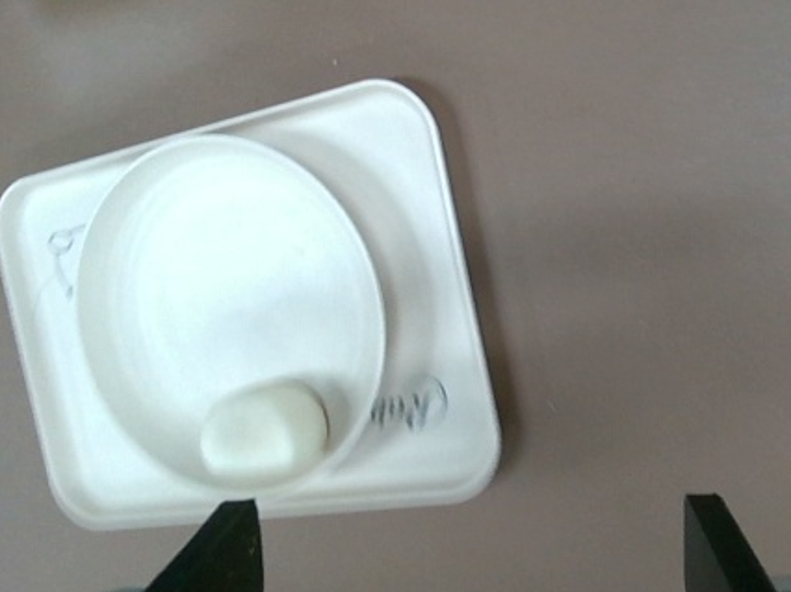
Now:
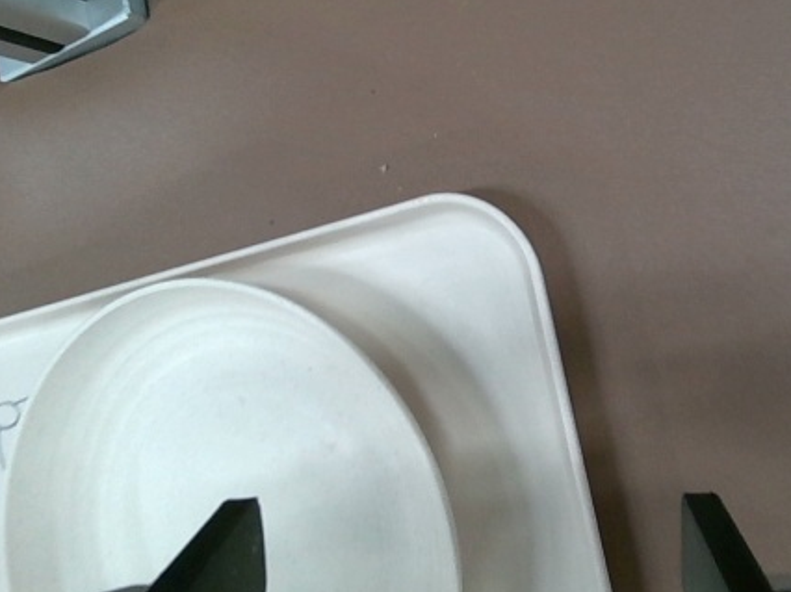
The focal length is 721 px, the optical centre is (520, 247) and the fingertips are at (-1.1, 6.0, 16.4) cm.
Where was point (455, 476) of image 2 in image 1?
[384, 267]
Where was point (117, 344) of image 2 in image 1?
[149, 184]
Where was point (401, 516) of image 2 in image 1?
[349, 294]
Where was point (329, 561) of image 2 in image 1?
[301, 326]
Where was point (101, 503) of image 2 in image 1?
[140, 297]
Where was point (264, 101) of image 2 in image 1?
[249, 11]
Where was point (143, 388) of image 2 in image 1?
[168, 216]
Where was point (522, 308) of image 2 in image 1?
[427, 159]
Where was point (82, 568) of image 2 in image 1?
[130, 341]
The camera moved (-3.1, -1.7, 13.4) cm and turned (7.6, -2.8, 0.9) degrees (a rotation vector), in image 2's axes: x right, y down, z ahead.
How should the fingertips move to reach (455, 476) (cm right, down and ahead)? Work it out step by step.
In image 1: (384, 267)
Lens distortion: small
Without the rotation = (384, 267) rotated by (-7.6, 2.8, -0.9) degrees = (420, 365)
Shift in y = 365 - 476 = -111 px
Pixels from centre = 365 - 247 = 118 px
Depth = (focal length * move down - pixels from centre * move ahead) / shift = (721 * (-1.7) - 118 * 13.4) / (-111) = (-1225.7 - 1581.2) / (-111) = -2806.9 / (-111) = 25.3 cm
Right of the camera = (x - centre x) * depth / focal length = (455 - 520) * 25.3 / 721 = -2.3 cm
Down from the camera = (y - centre y) * depth / focal length = (476 - 247) * 25.3 / 721 = 8.0 cm
Offset = (right, down, depth) - fingertips = (-2.3, 8.0, 25.3) - (-1.1, 6.0, 16.4) = (-1.2, 2.0, 8.9) cm
If I closed now, would that point be between the fingertips? no
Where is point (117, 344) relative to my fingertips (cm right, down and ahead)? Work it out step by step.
In image 1: (149, 184)
Lens distortion: small
Without the rotation = (149, 184) rotated by (-7.6, 2.8, -0.9) degrees = (193, 286)
Shift in x = 193 - 117 = 76 px
Pixels from centre = 193 - 520 = -327 px
Depth = (focal length * move right - pixels from centre * move ahead) / shift = (721 * (-3.1) - (-327) * 13.4) / 76 = (-2235.1 - (-4381.8)) / 76 = 2146.7 / 76 = 28.2 cm
Right of the camera = (x - centre x) * depth / focal length = (117 - 520) * 28.2 / 721 = -15.8 cm
Down from the camera = (y - centre y) * depth / focal length = (344 - 247) * 28.2 / 721 = 3.8 cm
Offset = (right, down, depth) - fingertips = (-15.8, 3.8, 28.2) - (-1.1, 6.0, 16.4) = (-14.7, -2.2, 11.8) cm
If I closed now, would that point be between the fingertips? no
